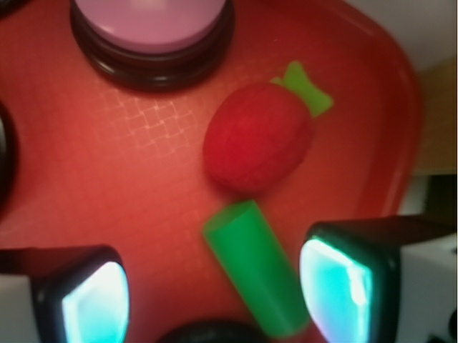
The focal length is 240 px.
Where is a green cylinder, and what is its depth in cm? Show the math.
Pixel: (257, 266)
Edge pixels: (235, 286), (286, 255)
Apparent size = sqrt((286 - 235)**2 + (286 - 255)**2) = 60 px
Real size ~ 2.8 cm
Distance from the camera = focal length * real size / apparent size = 240 * 2.8 / 60 = 11.2 cm
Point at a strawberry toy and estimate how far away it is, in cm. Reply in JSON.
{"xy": [257, 147], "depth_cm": 9.3}
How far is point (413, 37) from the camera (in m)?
0.127
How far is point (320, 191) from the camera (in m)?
0.140
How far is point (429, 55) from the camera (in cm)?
12.7
